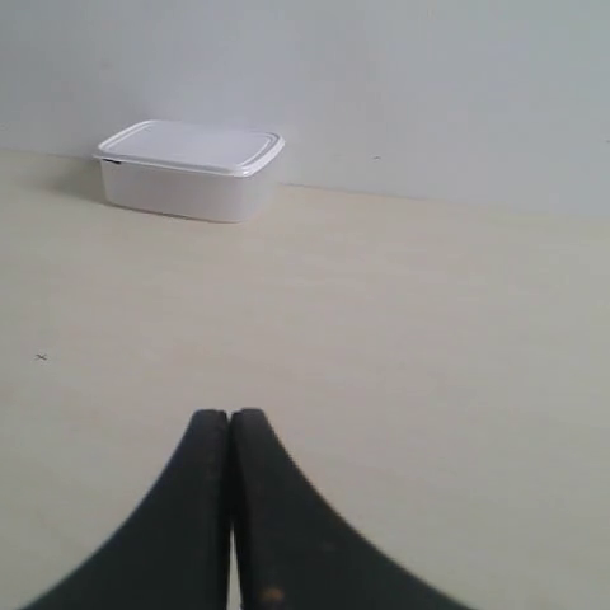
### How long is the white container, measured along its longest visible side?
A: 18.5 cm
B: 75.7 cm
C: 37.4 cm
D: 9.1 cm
A

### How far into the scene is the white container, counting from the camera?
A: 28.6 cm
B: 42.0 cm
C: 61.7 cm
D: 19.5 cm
C

